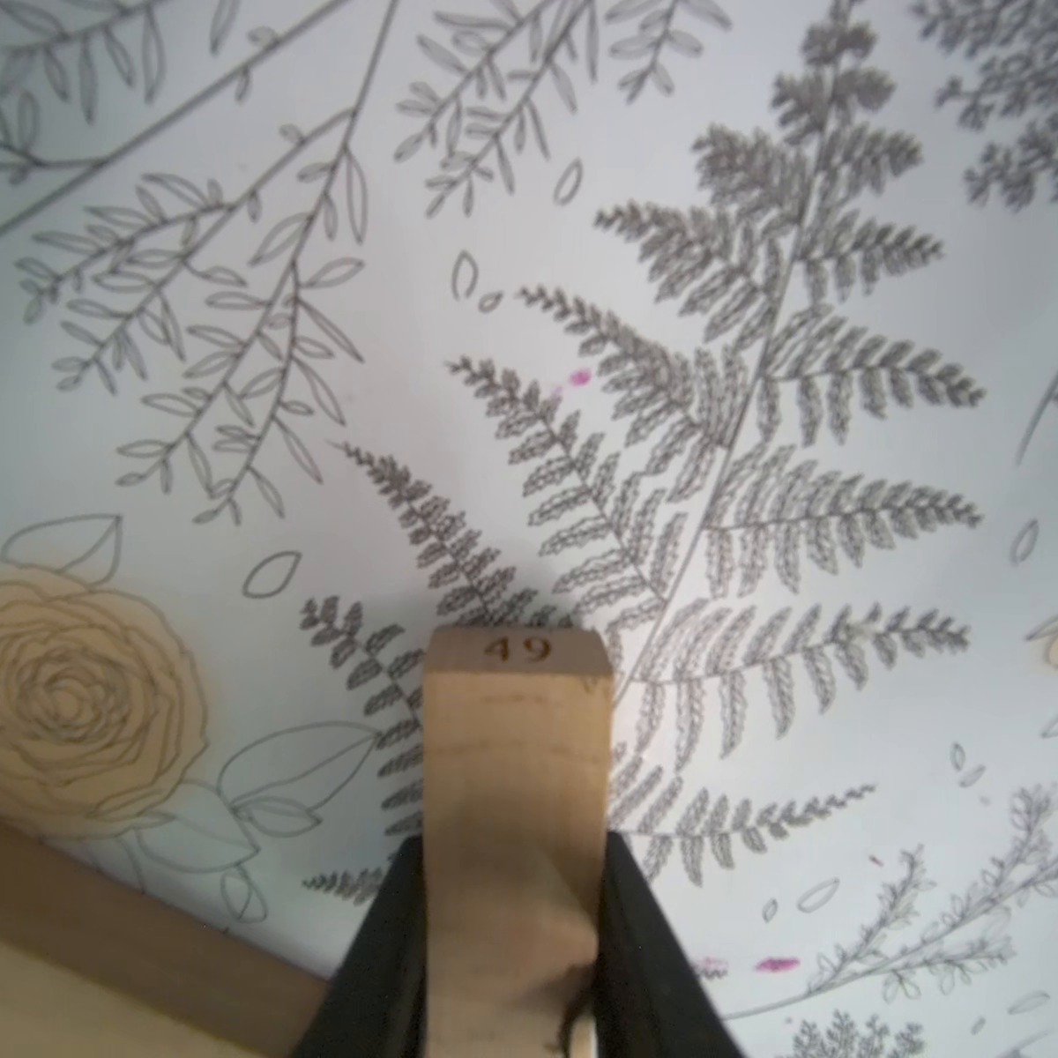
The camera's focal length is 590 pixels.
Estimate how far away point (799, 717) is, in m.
0.098
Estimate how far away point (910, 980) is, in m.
0.116
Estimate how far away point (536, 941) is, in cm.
8.3
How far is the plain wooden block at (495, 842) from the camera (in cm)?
8.1
